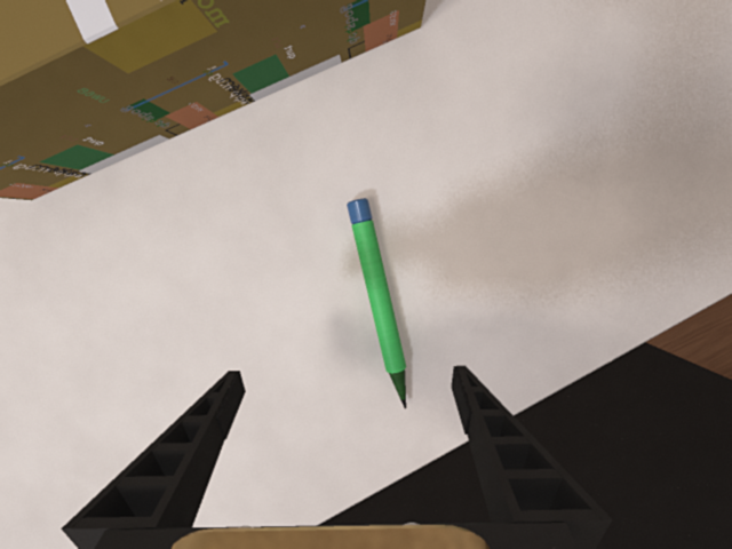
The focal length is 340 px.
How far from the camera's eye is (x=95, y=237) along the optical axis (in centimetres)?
19.4

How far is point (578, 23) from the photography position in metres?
0.167

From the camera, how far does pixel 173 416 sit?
20.8cm

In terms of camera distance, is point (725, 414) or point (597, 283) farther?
point (725, 414)

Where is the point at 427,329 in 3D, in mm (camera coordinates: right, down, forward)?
(35, 32, 192)

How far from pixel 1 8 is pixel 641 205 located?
0.893 feet

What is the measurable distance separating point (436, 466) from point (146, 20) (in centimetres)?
60.3

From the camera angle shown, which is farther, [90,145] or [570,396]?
[570,396]

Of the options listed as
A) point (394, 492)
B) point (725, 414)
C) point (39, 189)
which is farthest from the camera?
point (394, 492)

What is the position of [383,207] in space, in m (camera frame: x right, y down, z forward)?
(0.010, -0.037, 0.184)

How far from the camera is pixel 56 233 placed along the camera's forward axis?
0.640 ft

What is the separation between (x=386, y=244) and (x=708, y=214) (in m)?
0.170

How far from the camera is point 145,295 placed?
7.78 inches

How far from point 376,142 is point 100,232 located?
0.546ft

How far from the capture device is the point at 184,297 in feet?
0.645

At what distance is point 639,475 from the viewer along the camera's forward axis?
349 mm

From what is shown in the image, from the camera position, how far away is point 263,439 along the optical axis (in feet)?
0.678
